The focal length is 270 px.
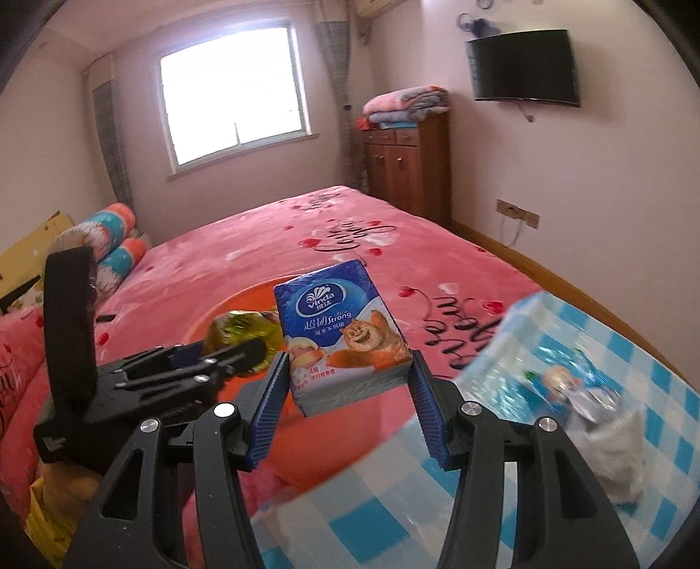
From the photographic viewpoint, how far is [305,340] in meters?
0.117

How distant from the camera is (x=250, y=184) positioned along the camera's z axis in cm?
233.5

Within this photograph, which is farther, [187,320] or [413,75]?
[413,75]

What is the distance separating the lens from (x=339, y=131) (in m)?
2.401

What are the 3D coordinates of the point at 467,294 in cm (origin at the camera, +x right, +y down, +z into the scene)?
(27.8, 1.2, 61.4)

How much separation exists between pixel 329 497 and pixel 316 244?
0.843m

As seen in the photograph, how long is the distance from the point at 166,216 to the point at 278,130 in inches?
55.15

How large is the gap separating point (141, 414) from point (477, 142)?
6.543ft

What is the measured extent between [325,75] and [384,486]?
296.8 cm

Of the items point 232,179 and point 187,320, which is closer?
point 187,320

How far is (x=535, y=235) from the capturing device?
4.421 feet

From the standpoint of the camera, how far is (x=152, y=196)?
6.377ft

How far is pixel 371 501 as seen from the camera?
7.94 inches

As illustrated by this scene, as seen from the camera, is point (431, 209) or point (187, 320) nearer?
point (187, 320)

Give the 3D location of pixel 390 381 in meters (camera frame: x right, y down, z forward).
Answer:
(0.016, 0.039, 0.110)

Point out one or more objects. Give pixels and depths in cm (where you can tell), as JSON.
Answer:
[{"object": "bin", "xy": [244, 302], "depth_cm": 31.7}, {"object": "blue Vinda tissue pack", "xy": [342, 333], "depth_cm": 11.7}, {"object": "blue-checked table", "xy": [540, 536]}]

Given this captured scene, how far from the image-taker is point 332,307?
0.419 feet

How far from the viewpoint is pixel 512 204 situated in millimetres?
1435
